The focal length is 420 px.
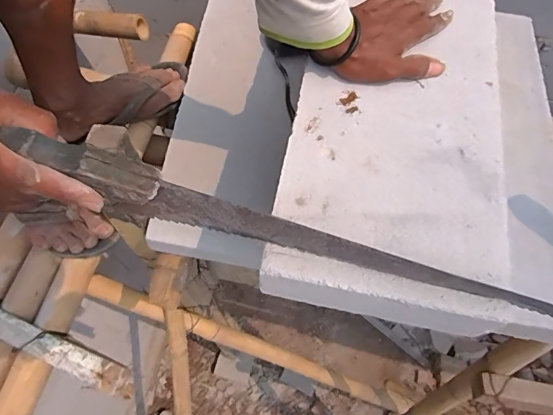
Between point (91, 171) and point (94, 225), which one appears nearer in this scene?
point (91, 171)

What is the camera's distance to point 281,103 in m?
0.694

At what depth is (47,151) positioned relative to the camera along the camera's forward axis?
0.276 meters

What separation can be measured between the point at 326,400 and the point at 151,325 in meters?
1.199

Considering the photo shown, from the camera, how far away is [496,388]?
854 mm

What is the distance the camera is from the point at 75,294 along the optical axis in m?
0.616

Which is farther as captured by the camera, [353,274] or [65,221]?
[65,221]

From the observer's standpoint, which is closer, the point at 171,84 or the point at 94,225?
the point at 94,225

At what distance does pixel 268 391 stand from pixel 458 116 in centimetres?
260.4

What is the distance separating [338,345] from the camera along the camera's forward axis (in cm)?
276.6

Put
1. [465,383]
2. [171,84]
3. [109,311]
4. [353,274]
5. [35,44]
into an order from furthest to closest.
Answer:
[109,311]
[465,383]
[171,84]
[35,44]
[353,274]

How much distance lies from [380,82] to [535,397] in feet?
2.456

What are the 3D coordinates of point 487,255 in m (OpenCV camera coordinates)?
(0.171, 0.038, 0.343)

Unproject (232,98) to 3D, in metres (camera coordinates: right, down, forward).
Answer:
(-0.073, -0.179, 0.668)

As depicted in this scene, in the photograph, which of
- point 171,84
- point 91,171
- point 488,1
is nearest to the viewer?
point 91,171

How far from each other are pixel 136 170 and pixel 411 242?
0.223m

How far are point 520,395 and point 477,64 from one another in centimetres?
70.4

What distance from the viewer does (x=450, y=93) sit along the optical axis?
41.7 cm

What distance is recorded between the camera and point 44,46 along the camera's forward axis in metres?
0.542

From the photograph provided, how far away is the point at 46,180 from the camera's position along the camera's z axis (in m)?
0.272

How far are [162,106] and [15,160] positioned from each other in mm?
432

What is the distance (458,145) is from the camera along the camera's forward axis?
1.277ft

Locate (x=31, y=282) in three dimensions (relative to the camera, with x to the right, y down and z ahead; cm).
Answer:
(-36.1, 10.9, 61.8)
